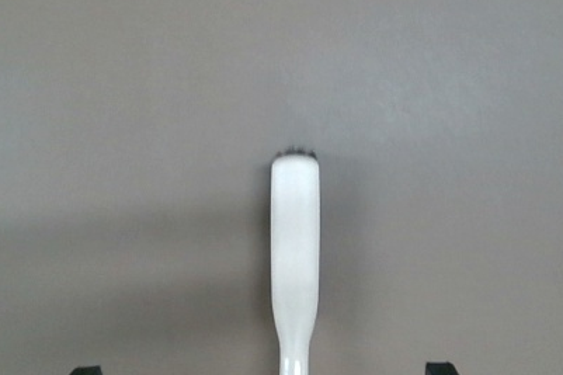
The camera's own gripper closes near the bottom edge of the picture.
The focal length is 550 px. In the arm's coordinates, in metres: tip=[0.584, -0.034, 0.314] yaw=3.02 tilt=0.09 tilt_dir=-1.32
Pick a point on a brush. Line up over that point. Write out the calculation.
Brush: at (294, 257)
Going straight down, the gripper lands at: (295, 238)
Offset right in the image ≈ -0.001 m
Offset up in the image ≈ -0.015 m
Image right, in the arm's axes = (cos(yaw), sin(yaw)) = (cos(3.02), sin(3.02)) = (-0.993, 0.121)
Image up, in the arm's axes = (-sin(yaw), cos(yaw)) = (-0.121, -0.993)
Move = offset right × image right + offset up × image up = -0.001 × (-0.993, 0.121) + (-0.015) × (-0.121, -0.993) = (0.003, 0.015) m
Goal = tip + move = (0.584, -0.034) + (0.003, 0.015) = (0.587, -0.019) m
Length of the move = √(0.003² + 0.015²) = 0.015 m
Lined up before moving (within 0.02 m)? 0.015 < 0.02, so yes
